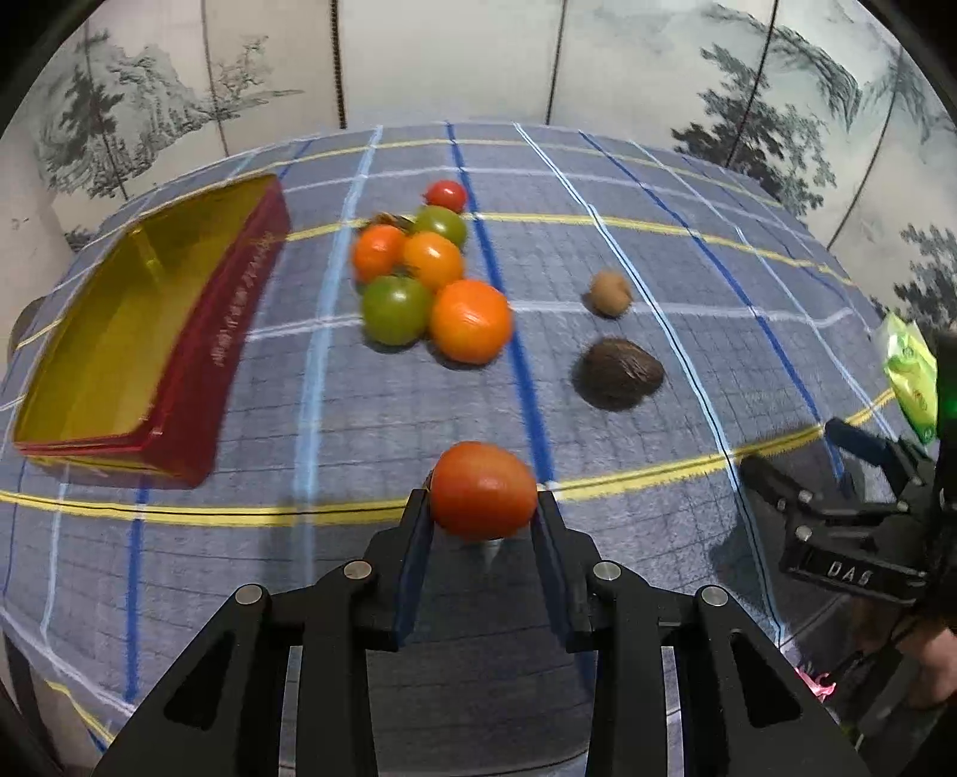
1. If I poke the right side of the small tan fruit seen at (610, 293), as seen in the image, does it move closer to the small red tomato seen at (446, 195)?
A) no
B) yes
B)
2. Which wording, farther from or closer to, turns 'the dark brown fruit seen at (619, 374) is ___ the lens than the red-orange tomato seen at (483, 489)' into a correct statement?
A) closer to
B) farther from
B)
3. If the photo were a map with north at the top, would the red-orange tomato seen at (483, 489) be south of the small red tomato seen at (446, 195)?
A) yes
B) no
A)
